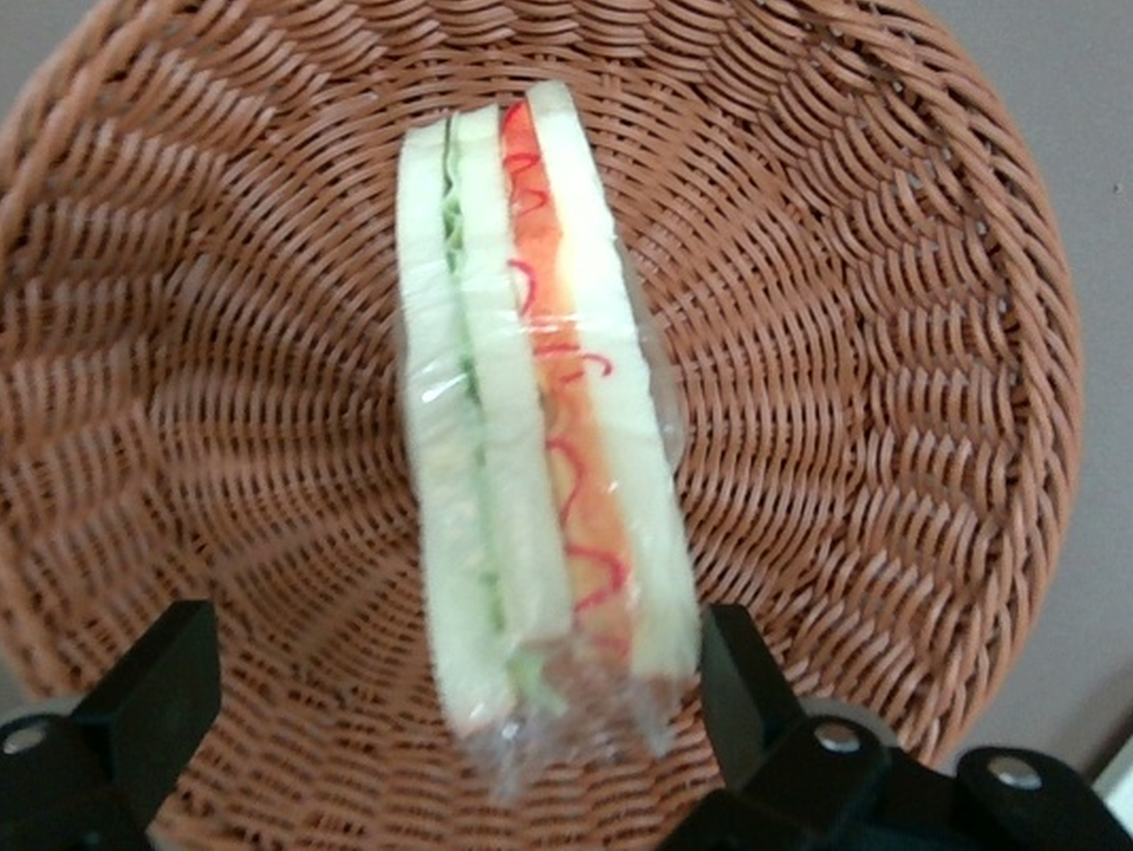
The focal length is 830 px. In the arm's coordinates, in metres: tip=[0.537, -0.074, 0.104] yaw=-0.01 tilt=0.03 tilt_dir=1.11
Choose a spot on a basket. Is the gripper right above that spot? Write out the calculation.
Basket: pixel (170, 406)
Where the gripper would land: (466, 616)
Offset right in the picture ≈ -0.095 m
Offset up in the picture ≈ 0.025 m
Picture right, in the arm's axes = (cos(yaw), sin(yaw)) = (cos(-0.01), sin(-0.01)) = (1.000, -0.010)
Picture up, in the arm's axes = (-sin(yaw), cos(yaw)) = (0.010, 1.000)
Move = offset right × picture right + offset up × picture up = -0.095 × (1.000, -0.010) + 0.025 × (0.010, 1.000) = (-0.095, 0.026) m
Target = tip + move = (0.537, -0.074) + (-0.095, 0.026) = (0.442, -0.048) m
Length of the move = √((-0.095)² + 0.026²) = 0.098 m
Lined up (within 0.02 m)? 0.098 ≥ 0.02, so no
